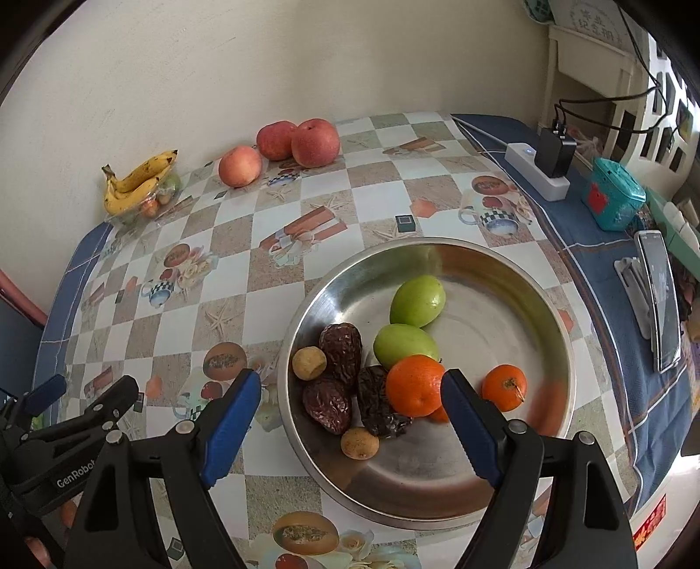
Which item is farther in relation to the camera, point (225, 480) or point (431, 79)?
point (431, 79)

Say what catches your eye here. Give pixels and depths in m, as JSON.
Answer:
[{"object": "steel bowl", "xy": [516, 280], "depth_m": 0.198}]

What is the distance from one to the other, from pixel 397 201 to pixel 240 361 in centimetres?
24.1

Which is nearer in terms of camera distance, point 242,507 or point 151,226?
point 242,507

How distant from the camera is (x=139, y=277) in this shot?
0.32m

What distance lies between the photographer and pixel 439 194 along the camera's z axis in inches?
11.43

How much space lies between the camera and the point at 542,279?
0.22m

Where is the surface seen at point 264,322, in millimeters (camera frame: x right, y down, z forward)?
(-82, 21, 250)

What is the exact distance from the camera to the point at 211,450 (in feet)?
0.21

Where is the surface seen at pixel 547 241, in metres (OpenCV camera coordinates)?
(0.226, -0.067, 0.240)

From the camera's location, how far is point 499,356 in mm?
196

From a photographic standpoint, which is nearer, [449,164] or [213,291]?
[213,291]

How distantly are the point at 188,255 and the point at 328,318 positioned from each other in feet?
0.78

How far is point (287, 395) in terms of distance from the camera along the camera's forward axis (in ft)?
0.58

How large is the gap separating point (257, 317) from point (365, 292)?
109mm

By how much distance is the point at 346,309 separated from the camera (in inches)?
9.20

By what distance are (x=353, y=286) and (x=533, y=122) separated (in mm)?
624

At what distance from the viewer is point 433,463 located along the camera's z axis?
0.542 feet
